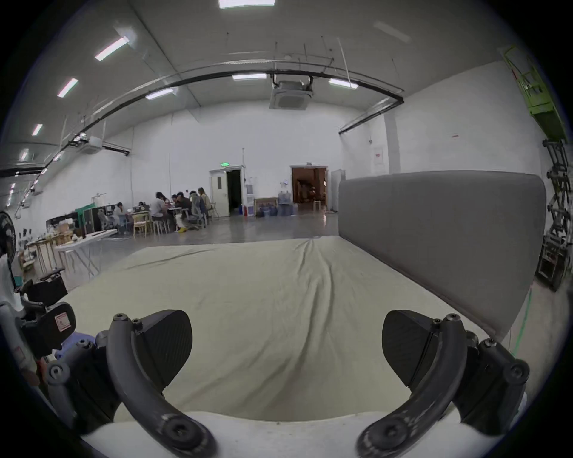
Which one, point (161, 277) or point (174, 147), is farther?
point (174, 147)

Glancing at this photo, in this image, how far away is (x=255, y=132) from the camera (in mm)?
6260

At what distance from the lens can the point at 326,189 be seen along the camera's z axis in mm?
7186

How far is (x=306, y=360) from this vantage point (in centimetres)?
35.1

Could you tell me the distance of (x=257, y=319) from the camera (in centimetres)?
52.4

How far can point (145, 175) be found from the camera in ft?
18.930

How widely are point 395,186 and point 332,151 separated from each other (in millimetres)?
7143

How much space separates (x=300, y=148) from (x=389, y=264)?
6904 mm

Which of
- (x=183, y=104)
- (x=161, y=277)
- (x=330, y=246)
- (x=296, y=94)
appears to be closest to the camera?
(x=161, y=277)

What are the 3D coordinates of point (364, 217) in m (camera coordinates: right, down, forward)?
(0.523, -0.082, 1.060)

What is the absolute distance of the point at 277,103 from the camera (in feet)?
11.424

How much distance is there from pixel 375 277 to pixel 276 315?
19.99 inches

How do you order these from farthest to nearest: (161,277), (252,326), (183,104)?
1. (183,104)
2. (161,277)
3. (252,326)

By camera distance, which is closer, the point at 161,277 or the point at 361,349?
the point at 361,349

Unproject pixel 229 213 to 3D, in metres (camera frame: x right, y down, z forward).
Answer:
(-2.492, -0.703, 7.154)

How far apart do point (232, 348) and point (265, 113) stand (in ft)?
25.553

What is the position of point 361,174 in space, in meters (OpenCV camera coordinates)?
(3.562, -2.602, 7.292)

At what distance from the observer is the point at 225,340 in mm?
419

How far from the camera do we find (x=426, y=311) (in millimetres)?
430

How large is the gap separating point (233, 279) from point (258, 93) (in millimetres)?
7363

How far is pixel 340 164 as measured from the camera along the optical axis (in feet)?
23.187

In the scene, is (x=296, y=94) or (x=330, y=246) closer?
(x=330, y=246)

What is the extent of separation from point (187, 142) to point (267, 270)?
298.20 inches
